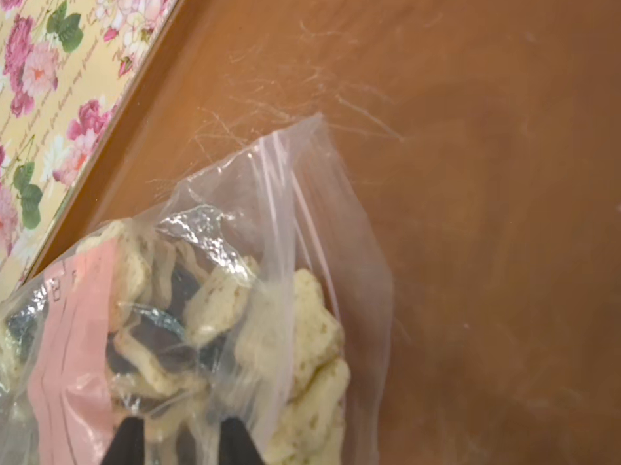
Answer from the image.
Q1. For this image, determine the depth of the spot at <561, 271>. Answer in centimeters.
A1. 12.1 centimeters

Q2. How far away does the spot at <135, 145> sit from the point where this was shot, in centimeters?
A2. 17.3 centimeters

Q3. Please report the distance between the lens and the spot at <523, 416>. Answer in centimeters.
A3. 11.9 centimeters

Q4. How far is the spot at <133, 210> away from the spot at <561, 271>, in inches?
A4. 5.3 inches

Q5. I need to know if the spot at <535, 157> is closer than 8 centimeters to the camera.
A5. no

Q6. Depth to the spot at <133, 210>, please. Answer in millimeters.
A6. 169 millimeters

